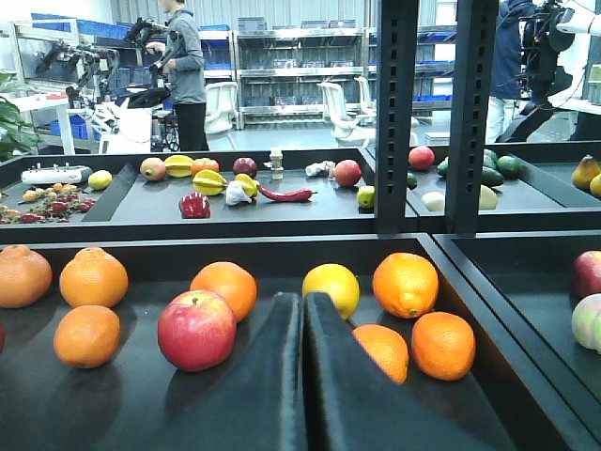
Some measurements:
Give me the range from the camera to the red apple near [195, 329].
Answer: Roughly 54.7 cm.
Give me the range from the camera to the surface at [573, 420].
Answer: Roughly 39.8 cm.
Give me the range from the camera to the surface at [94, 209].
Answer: Roughly 111.2 cm.
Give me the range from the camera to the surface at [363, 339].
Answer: Roughly 52.8 cm.
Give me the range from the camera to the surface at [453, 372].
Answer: Roughly 53.1 cm.
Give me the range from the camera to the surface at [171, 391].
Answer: Roughly 55.1 cm.
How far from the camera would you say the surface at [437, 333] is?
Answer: Roughly 54.2 cm.
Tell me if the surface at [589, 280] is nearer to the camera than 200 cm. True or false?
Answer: True.
